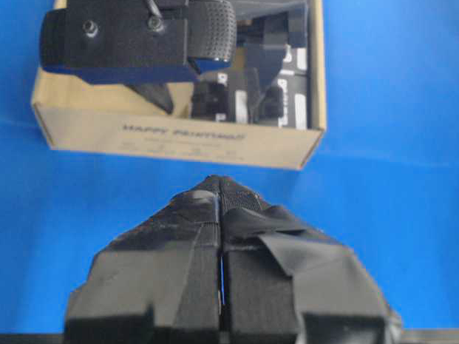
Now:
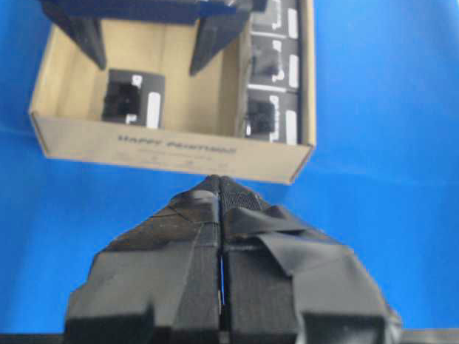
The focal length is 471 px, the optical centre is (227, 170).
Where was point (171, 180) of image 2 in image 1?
[178, 169]
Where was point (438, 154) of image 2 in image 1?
[453, 135]
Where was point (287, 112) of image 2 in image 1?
[296, 95]
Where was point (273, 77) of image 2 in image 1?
[280, 59]
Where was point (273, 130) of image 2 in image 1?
[281, 115]
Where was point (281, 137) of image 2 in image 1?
[290, 122]
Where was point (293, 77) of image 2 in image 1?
[301, 59]
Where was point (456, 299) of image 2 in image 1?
out of view
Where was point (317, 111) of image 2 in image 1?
[327, 94]
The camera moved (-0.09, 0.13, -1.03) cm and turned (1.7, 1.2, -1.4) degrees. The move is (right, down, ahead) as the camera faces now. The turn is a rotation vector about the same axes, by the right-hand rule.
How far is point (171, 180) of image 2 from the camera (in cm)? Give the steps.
In image 1: (178, 169)
Lens distortion: small
With the camera's turn undone = (178, 169) rotated by (-1.7, -1.2, 1.4) degrees = (168, 182)
Disparity in x = 168 - 171 = -3 px, too small to triangulate
Depth ≈ 42.8 cm
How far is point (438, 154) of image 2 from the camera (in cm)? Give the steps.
In image 1: (453, 135)
Lens distortion: small
With the camera's turn undone = (453, 135) rotated by (-1.7, -1.2, 1.4) degrees = (441, 155)
Disparity in x = 441 - 438 = 3 px, too small to triangulate
Depth ≈ 49.7 cm
